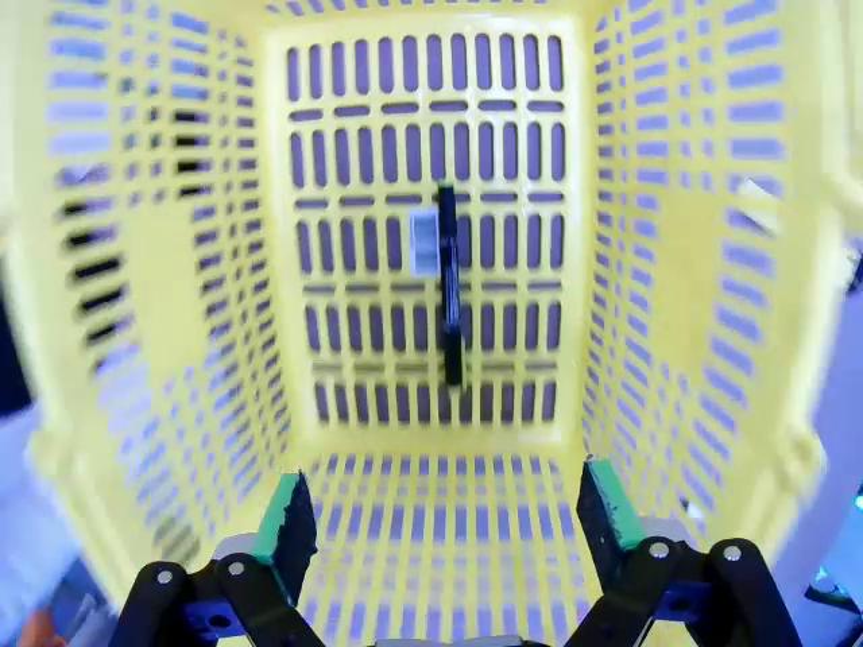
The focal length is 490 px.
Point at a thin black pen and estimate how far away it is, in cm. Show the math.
Pixel: (448, 290)
Edges: (445, 185), (454, 385)
Size in the image = √((454 − 445)² + (385 − 185)²) = 200 px
Physical size ≈ 12.2 cm
Distance = focal length × physical size / size in the image = 490 × 12.2 / 200 = 29.9 cm
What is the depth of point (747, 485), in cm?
13.5
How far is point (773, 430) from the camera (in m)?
0.124
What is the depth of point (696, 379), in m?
0.170
